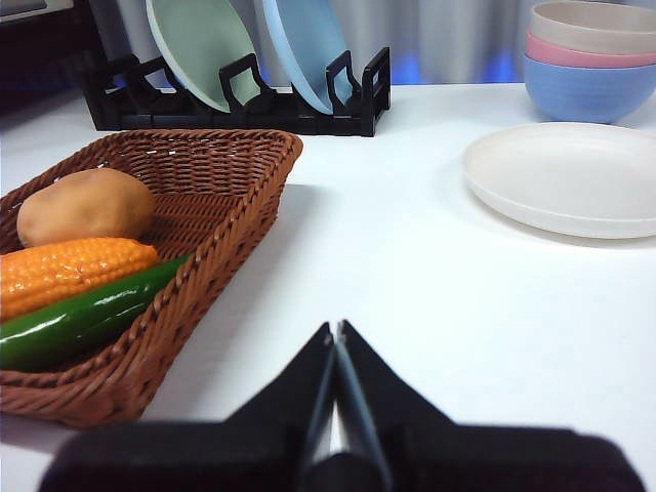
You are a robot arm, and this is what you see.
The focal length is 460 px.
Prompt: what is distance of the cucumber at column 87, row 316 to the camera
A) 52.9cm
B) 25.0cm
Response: B)

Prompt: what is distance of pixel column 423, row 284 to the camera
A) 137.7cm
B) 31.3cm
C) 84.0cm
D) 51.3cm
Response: B)

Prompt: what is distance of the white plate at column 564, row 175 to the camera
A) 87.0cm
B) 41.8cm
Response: B)

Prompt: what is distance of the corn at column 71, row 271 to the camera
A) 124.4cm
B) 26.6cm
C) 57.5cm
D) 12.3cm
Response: B)

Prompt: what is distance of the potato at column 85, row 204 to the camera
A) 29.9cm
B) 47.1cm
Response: A)

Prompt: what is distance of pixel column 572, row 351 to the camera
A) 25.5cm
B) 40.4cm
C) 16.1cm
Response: A)

